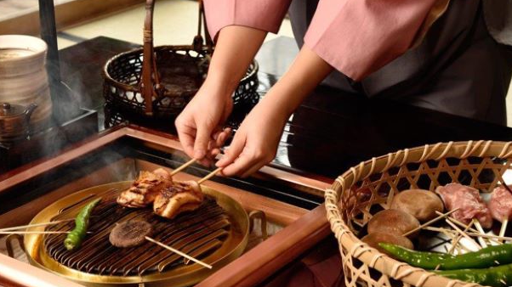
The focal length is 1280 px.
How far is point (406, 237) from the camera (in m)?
1.44
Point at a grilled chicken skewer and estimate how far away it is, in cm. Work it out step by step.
Position in the image: (164, 193)
Edges: (119, 194), (202, 193)
Apparent size = √((202 - 119)² + (194 - 193)²) = 83 px
True size ≈ 9.9 cm
Distance from the camera = focal length × true size / apparent size = 1280 × 9.9 / 83 = 152.7 cm
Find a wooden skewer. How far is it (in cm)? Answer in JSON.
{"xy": [19, 227], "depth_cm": 148.2}
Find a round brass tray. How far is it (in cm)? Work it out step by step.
Position in the image: (144, 279)
Edges: (25, 249), (244, 247)
Apparent size = √((244 - 25)² + (249 - 247)²) = 219 px
True size ≈ 24.5 cm
Distance from the camera = focal length × true size / apparent size = 1280 × 24.5 / 219 = 143.2 cm
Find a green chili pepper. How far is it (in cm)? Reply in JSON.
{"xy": [457, 260], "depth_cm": 135.2}
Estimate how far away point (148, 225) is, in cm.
148.0
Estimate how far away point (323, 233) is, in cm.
147.4
